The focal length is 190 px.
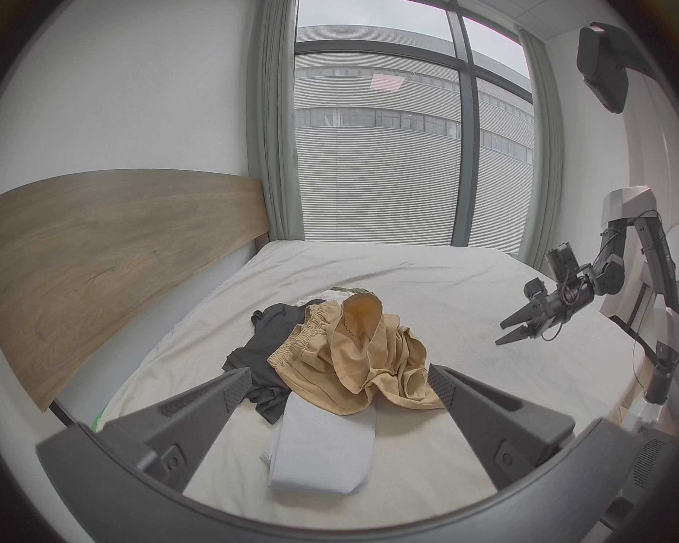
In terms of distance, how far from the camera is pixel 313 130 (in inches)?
49.72

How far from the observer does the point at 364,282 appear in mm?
778

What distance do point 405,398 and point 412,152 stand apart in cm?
164.8

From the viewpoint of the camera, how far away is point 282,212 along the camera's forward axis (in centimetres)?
132.8

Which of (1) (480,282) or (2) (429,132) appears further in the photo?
(2) (429,132)

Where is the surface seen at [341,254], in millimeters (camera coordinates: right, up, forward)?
(12, 99, 1118)

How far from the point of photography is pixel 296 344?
346 millimetres

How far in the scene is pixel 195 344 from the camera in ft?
1.322

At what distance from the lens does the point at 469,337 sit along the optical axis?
468 mm

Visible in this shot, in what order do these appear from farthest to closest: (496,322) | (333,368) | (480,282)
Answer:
1. (480,282)
2. (496,322)
3. (333,368)

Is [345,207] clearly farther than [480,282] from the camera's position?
Yes

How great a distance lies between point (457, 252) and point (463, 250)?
11.0 centimetres

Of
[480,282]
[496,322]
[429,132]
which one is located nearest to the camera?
[496,322]

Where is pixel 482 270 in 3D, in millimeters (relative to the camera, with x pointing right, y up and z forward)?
(804, 6, 914)

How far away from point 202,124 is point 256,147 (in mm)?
541

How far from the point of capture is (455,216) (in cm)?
150.8

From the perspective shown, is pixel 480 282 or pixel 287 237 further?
pixel 287 237

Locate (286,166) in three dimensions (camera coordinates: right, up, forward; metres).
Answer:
(-0.365, 0.723, 1.173)

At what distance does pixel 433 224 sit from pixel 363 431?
1.650 m

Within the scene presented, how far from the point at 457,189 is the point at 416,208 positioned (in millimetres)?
433

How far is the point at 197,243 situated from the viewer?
0.624 meters

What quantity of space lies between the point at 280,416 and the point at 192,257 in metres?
0.633

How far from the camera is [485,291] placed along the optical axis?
27.53 inches
